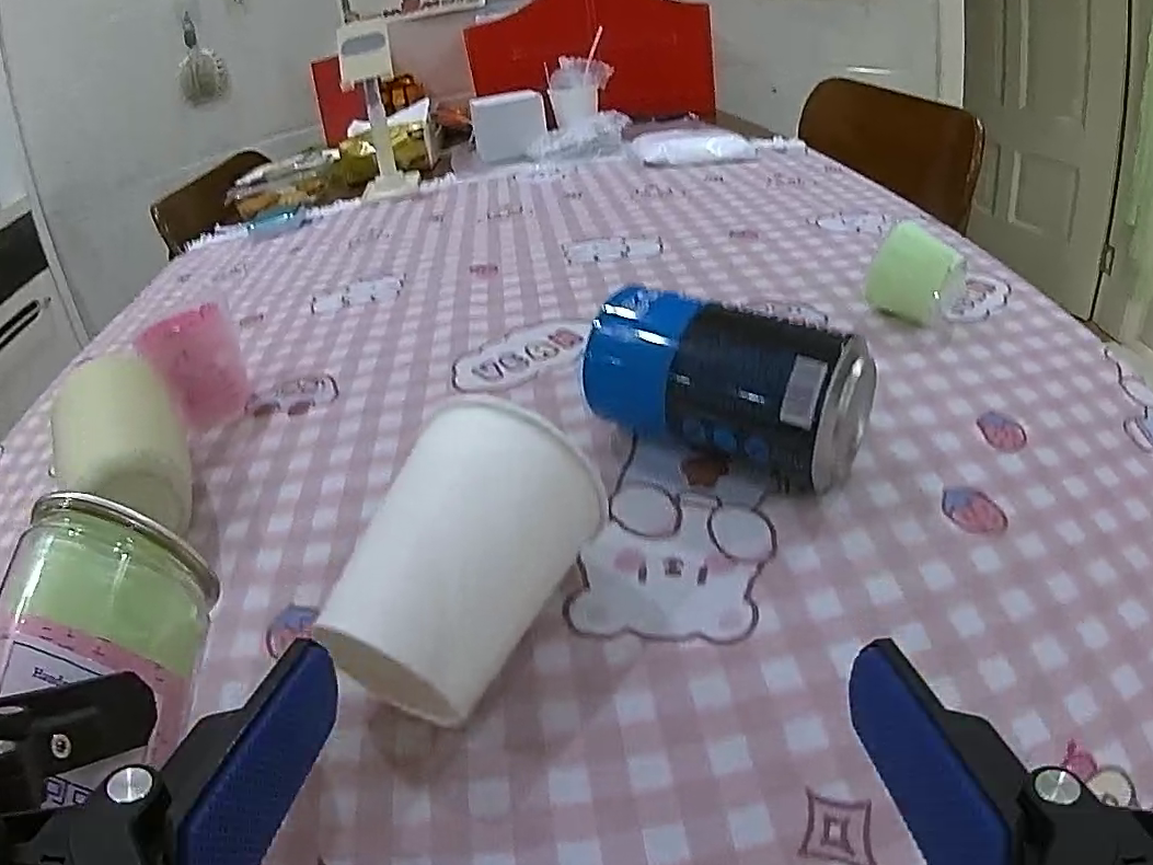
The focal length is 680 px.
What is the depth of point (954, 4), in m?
1.10
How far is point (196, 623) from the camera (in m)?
0.16
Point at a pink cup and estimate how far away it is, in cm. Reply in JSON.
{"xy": [195, 347], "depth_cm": 33.6}
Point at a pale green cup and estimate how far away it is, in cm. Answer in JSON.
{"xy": [919, 273], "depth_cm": 34.6}
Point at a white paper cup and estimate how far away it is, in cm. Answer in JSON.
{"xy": [493, 505], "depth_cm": 19.5}
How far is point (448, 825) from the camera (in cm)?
17.1
